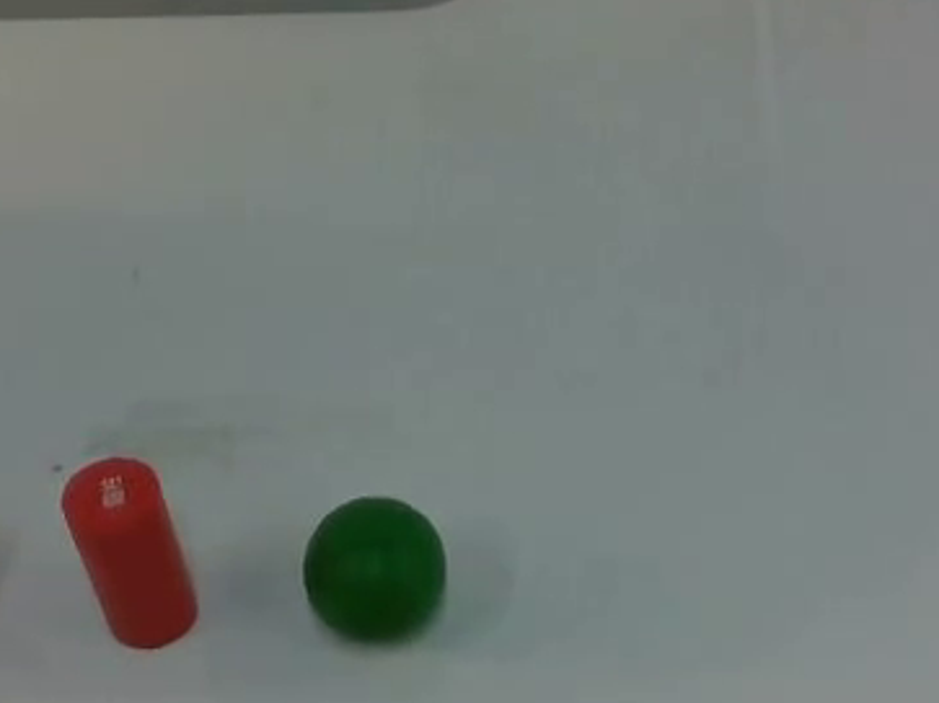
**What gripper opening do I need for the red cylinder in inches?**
1.1

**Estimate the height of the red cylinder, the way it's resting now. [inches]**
2.3

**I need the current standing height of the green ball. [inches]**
1.5

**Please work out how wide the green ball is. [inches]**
1.6

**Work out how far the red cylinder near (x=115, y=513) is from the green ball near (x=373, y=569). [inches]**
3.0

